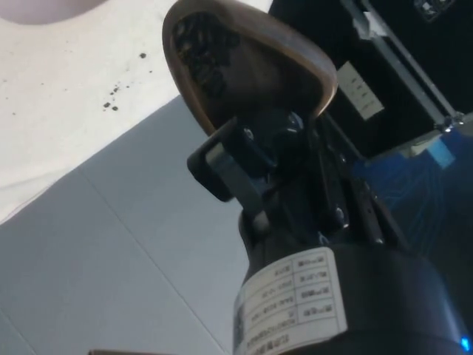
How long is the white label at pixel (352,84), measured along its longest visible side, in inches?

~12.4 inches

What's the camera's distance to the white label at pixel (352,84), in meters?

~2.407 meters

